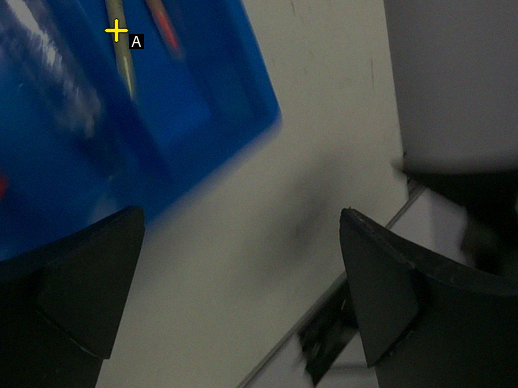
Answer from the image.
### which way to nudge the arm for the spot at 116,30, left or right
left

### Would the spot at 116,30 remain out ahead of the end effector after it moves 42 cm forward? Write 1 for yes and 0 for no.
0

